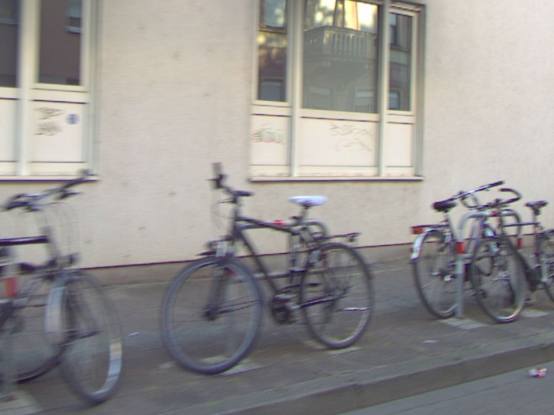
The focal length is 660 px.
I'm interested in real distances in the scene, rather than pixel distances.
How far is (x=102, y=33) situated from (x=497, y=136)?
6.18 m

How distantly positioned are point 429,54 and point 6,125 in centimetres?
556

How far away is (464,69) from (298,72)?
110 inches

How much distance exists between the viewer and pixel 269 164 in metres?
7.31

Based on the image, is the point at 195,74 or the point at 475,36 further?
the point at 475,36

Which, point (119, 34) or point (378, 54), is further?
point (378, 54)

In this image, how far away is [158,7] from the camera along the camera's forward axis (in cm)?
606

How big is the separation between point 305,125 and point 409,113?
1762 mm

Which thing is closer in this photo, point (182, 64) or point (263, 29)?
point (182, 64)

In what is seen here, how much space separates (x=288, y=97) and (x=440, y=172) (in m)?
2.74

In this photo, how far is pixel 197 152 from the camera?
654 cm

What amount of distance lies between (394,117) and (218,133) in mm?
2825

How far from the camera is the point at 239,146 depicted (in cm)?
689

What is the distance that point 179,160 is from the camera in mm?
6414

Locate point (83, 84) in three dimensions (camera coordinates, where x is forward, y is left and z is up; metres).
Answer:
(5.75, 1.75, 1.06)

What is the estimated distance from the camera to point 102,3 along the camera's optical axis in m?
5.71

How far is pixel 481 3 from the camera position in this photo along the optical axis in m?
9.41

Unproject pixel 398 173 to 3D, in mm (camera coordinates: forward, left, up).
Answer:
(8561, -1454, 418)

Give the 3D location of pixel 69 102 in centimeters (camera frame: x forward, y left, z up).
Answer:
(574, 187, 91)

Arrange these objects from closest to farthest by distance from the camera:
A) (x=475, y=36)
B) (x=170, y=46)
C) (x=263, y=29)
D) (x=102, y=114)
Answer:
(x=102, y=114) → (x=170, y=46) → (x=475, y=36) → (x=263, y=29)

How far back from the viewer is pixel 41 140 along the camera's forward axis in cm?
560

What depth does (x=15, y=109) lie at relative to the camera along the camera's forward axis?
535 cm

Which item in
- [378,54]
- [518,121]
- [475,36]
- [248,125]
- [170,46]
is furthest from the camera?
[518,121]
